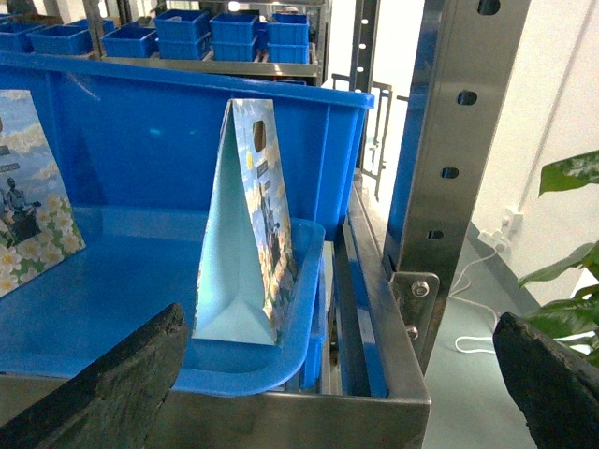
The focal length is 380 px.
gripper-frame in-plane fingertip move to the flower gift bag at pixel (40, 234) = left: 25.0 cm; down: 9.8 cm
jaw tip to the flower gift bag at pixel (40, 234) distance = 34.0 cm
